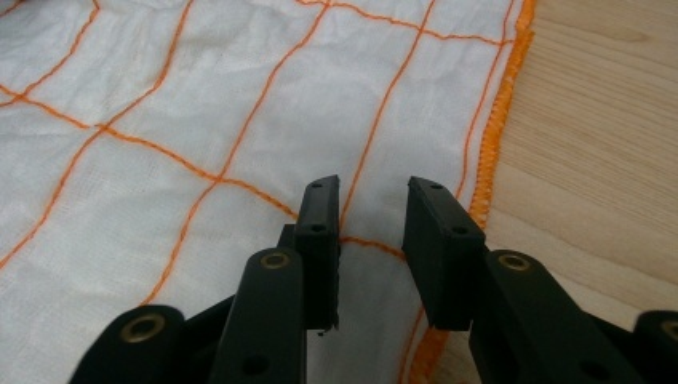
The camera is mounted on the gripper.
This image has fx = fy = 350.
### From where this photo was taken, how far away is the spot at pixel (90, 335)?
9.7 centimetres

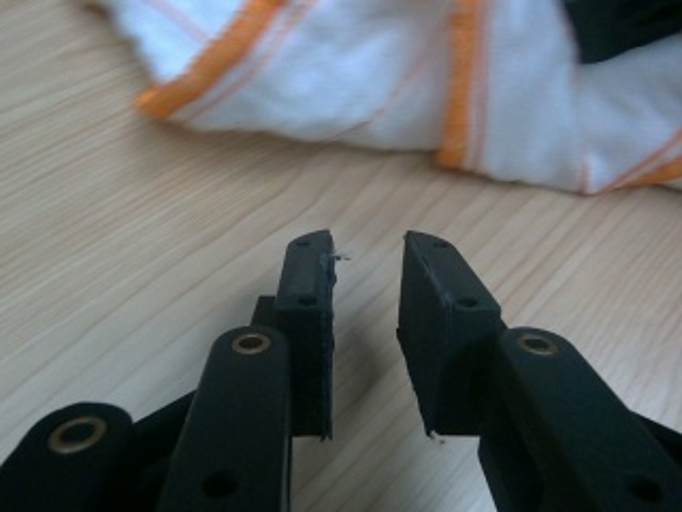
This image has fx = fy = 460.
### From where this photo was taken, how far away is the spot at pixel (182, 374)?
11.4 centimetres

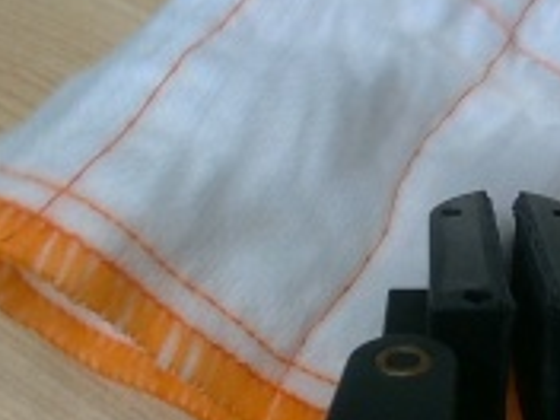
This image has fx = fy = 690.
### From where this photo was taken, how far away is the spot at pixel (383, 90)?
15.0 centimetres

